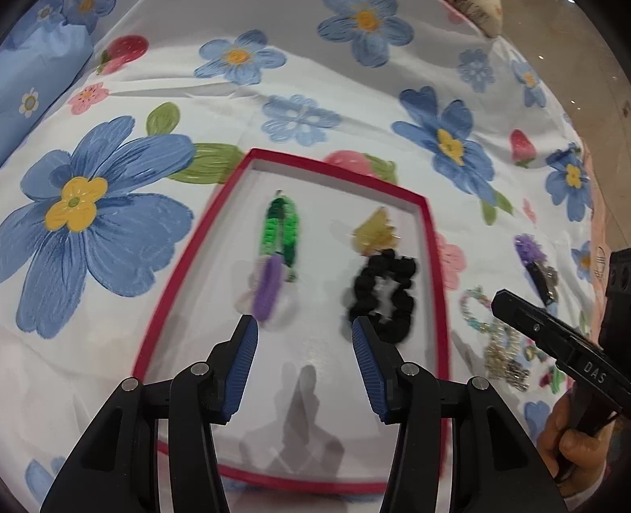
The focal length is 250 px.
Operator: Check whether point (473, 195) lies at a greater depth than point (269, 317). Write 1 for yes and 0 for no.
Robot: 1
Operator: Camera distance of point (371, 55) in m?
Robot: 0.322 metres.
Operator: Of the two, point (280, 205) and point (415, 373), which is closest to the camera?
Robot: Point (415, 373).
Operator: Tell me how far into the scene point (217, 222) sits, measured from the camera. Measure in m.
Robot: 0.209 metres.
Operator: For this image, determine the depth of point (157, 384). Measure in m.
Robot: 0.067 metres.
